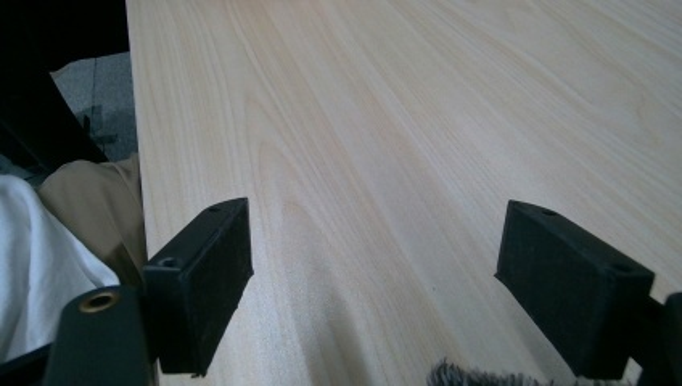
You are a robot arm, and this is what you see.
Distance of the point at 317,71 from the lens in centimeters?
21.7 cm
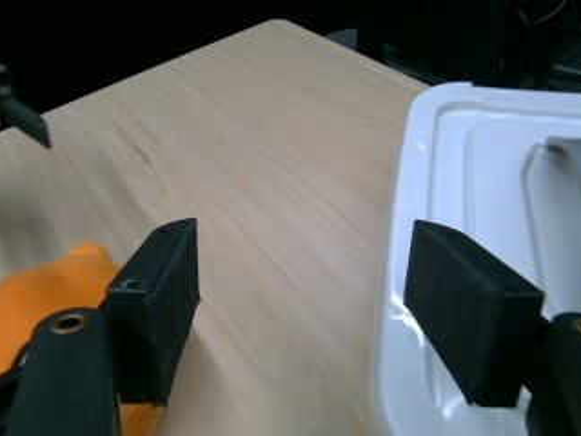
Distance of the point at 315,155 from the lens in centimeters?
43.0 cm
